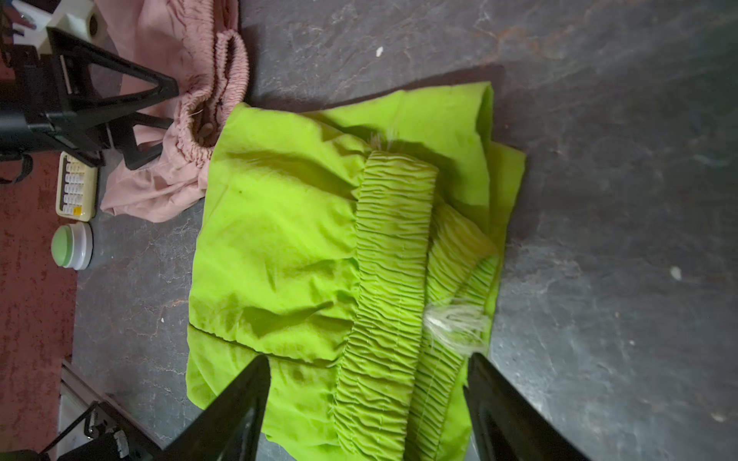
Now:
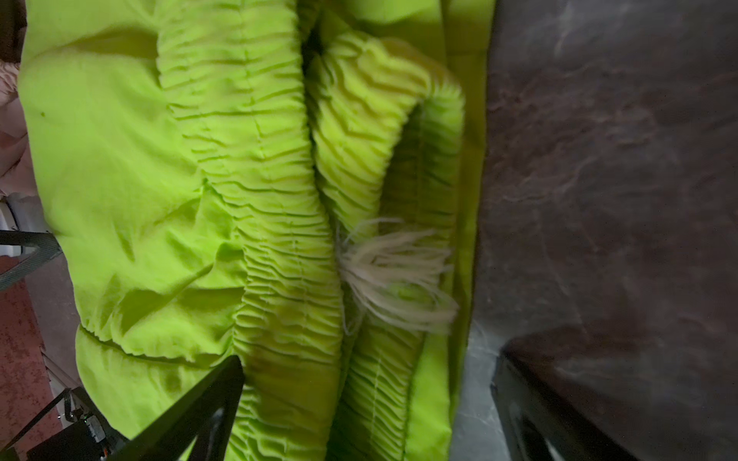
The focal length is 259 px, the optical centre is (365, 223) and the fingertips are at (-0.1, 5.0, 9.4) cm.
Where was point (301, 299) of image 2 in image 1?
[395, 333]
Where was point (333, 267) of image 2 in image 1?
[421, 316]
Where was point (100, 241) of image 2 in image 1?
[250, 272]
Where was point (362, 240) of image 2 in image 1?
[441, 305]
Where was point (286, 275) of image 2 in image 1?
[388, 317]
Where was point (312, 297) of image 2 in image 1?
[403, 332]
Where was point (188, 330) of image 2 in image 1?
[313, 341]
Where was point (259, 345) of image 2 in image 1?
[364, 357]
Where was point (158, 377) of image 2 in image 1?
[286, 370]
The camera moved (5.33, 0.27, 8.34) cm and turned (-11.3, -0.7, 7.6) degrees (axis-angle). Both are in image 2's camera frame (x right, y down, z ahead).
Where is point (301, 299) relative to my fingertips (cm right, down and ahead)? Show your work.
Match in image 1: (395, 333)
Lens distortion: small
Without the rotation = (395, 333) rotated by (11.3, 0.7, -7.6) degrees = (407, 272)
Disparity in x = 407 - 301 = 106 px
Pixels from centre = 407 - 365 = 42 px
Depth = (focal length * move right - pixels from centre * move ahead) / disparity = (259 * 5.33 - 42 * 8.34) / 106 = (1380.47 - 350.28) / 106 = 1030.19 / 106 = 9.7 cm
Right of the camera ~ -2.4 cm
Down from the camera ~ 2.7 cm
Offset = (right, down, depth) - fingertips = (-2.4, 2.7, 9.7) - (-0.1, 5.0, 9.4) = (-2.3, -2.3, 0.3) cm
If I closed now, would that point be between the fingertips? no
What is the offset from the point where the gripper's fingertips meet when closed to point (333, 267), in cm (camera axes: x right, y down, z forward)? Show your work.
Match in image 1: (421, 316)
Lens distortion: small
Without the rotation = (421, 316) rotated by (11.3, 0.7, -7.6) degrees = (430, 254)
Disparity in x = 430 - 333 = 97 px
Pixels from centre = 430 - 365 = 65 px
Depth = (focal length * move right - pixels from centre * move ahead) / disparity = (259 * 5.33 - 65 * 8.34) / 97 = (1380.47 - 542.1) / 97 = 838.37 / 97 = 8.6 cm
Right of the camera = (x - centre x) * depth / focal length = (333 - 365) * 8.6 / 259 = -1.1 cm
Down from the camera = (y - centre y) * depth / focal length = (267 - 223) * 8.6 / 259 = 1.5 cm
Offset = (right, down, depth) - fingertips = (-1.1, 1.5, 8.6) - (-0.1, 5.0, 9.4) = (-1.0, -3.5, -0.8) cm
If I closed now, would that point be between the fingertips? no
